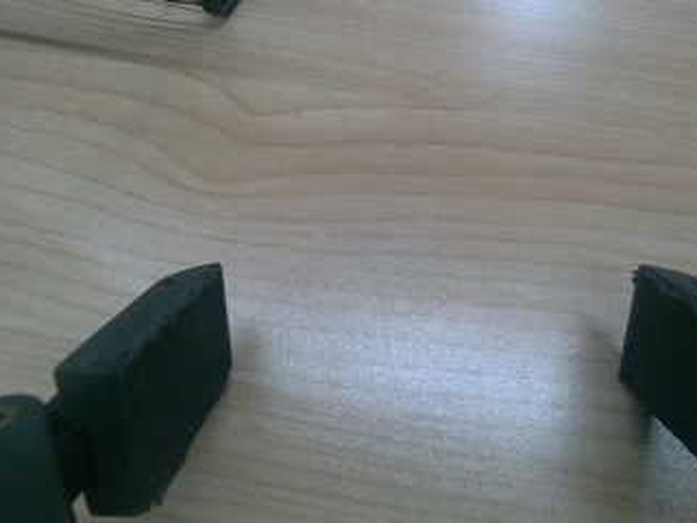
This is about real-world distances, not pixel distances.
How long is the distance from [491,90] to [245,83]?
0.074 m

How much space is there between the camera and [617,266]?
0.358ft

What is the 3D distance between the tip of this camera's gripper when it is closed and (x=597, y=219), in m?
0.049

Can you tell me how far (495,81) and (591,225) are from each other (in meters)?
0.054

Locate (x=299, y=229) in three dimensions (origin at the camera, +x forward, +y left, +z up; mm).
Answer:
(120, 12, 8)

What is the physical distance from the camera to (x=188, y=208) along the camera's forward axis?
125 millimetres

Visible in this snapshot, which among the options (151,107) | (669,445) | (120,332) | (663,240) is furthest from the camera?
(151,107)

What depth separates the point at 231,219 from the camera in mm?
123

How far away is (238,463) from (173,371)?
3.4cm

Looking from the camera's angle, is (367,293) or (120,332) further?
(367,293)

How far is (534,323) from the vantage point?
104mm

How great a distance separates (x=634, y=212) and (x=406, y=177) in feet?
0.195

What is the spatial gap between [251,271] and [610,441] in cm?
8.7

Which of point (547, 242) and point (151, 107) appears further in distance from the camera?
point (151, 107)

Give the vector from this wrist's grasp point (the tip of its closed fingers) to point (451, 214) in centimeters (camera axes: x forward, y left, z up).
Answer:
(0.7, -0.9, 1.8)

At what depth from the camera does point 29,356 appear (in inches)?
4.30

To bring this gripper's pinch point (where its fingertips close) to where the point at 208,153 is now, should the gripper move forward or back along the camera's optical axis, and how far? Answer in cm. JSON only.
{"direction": "forward", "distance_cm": 2.2}

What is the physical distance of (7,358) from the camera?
10.9 cm

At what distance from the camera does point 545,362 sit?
100mm

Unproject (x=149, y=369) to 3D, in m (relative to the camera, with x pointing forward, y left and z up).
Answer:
(0.066, 0.027, -0.015)

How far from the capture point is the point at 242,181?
128 mm

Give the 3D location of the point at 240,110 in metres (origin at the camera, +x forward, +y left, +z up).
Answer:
(0.141, 0.031, 0.044)

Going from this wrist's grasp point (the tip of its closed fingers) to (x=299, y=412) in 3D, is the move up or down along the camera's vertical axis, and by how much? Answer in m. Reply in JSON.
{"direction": "down", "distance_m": 0.025}

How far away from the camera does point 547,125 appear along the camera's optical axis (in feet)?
0.427

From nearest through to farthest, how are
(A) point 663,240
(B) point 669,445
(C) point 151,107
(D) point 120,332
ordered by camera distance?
(D) point 120,332 < (B) point 669,445 < (A) point 663,240 < (C) point 151,107

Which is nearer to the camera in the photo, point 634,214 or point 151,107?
point 634,214

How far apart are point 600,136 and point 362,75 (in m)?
0.072
